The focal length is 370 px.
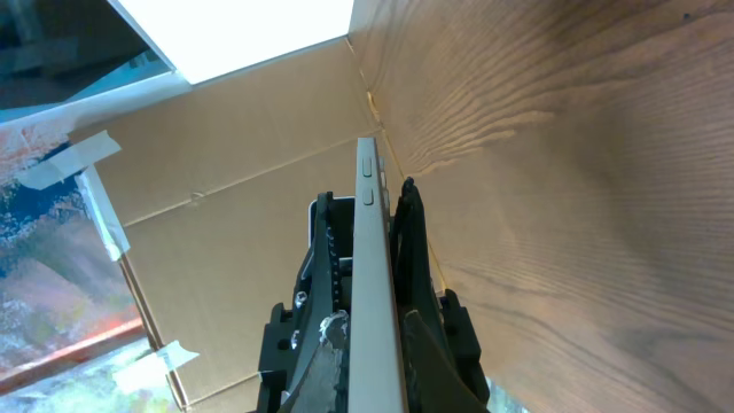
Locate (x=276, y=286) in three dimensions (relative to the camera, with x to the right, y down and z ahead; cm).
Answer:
(-17.6, 16.6, 75.8)

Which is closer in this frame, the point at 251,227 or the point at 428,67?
the point at 428,67

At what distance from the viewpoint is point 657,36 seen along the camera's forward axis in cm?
20.8

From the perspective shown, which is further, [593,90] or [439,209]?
[439,209]

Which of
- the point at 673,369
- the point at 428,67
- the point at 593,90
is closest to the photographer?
the point at 593,90

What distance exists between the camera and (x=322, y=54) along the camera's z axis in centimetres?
78.6

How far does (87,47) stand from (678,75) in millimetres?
909

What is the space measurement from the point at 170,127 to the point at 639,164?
2.521ft

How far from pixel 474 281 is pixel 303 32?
1.870ft

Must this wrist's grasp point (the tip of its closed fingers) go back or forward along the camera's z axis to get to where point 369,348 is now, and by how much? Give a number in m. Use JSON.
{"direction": "back", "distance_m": 0.020}

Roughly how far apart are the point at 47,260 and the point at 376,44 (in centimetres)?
74.4

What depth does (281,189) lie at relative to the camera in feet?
2.507

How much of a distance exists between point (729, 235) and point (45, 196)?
96.6cm

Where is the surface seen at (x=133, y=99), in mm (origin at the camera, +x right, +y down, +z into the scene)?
(-459, -211, 737)

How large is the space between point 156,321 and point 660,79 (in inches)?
32.79

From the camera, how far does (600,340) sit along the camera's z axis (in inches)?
14.41

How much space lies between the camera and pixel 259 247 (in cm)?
75.5

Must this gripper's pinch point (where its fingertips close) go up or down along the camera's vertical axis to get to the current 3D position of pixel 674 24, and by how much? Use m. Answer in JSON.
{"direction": "up", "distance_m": 0.132}

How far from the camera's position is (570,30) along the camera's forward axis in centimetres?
26.1

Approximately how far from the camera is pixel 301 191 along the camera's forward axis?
76.9cm

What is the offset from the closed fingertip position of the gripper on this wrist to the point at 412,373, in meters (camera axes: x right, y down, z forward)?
(0.008, -0.006, -0.032)

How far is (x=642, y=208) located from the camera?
0.262 m

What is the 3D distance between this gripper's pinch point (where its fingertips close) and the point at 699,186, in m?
0.239

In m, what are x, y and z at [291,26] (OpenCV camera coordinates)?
(-0.135, -0.334, 0.697)

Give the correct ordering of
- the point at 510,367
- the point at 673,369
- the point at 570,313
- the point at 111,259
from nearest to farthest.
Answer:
the point at 673,369 → the point at 570,313 → the point at 510,367 → the point at 111,259

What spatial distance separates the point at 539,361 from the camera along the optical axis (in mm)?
514

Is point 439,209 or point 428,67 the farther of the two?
point 439,209
